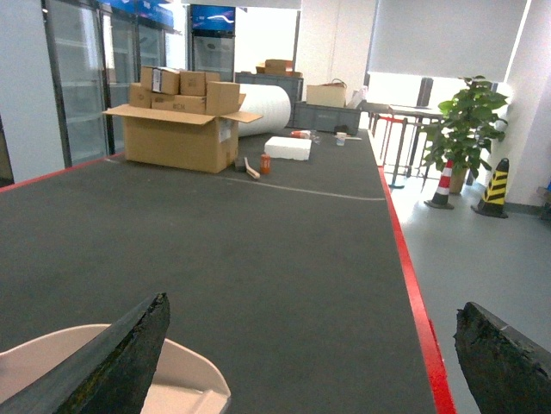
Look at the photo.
1. Do you think the spot at pixel column 186, row 189 or the spot at pixel column 236, row 163 is closer to the camera?
That would be the spot at pixel column 186, row 189.
2. Camera distance of the red strip @ column 412, row 285?
Roughly 79.4cm.
3. The spot at pixel column 390, row 251: more than 170cm from the lens or not? Reply YES or NO.
NO.
